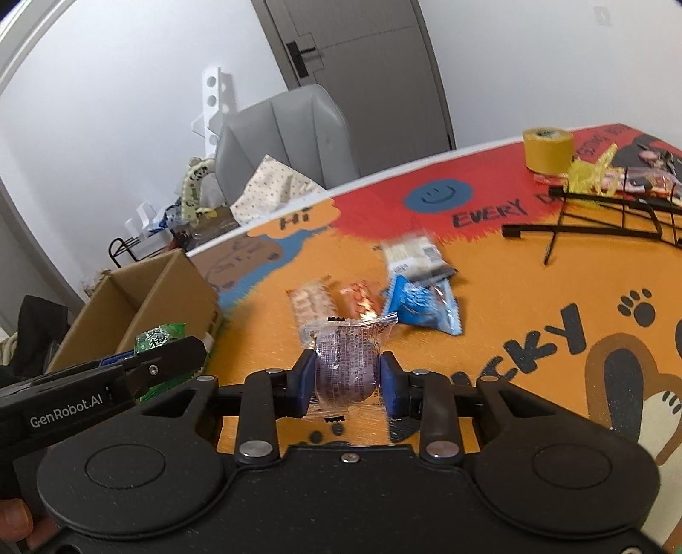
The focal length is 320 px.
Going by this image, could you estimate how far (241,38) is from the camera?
1.32 m

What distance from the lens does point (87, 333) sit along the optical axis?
28.7 cm

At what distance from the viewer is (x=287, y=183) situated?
965 mm

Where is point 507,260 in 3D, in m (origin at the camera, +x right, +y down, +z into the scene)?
(0.151, -0.020, 0.281)

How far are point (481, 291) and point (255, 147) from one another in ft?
3.09

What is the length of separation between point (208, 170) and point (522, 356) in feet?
5.35

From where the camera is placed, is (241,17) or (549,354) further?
(241,17)

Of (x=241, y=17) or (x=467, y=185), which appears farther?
(x=241, y=17)

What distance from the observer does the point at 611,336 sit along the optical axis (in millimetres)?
184

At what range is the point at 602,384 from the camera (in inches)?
6.41

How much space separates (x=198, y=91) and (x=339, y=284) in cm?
181.7

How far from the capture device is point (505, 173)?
404 millimetres

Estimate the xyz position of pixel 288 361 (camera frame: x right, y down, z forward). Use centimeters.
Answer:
(-5.6, 7.2, 27.9)

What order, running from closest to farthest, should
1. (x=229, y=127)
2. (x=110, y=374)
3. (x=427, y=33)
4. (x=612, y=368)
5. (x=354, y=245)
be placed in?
(x=110, y=374) < (x=612, y=368) < (x=354, y=245) < (x=229, y=127) < (x=427, y=33)

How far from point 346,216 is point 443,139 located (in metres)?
1.75

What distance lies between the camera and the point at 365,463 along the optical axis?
0.178ft

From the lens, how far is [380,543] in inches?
1.37

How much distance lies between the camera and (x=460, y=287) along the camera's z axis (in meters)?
0.28

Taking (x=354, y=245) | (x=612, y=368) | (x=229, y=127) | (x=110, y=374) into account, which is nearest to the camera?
(x=110, y=374)

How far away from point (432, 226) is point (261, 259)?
234 millimetres

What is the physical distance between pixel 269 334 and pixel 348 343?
0.636 ft

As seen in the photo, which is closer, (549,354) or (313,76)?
(549,354)

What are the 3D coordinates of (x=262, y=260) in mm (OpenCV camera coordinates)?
(-122, -30, 431)
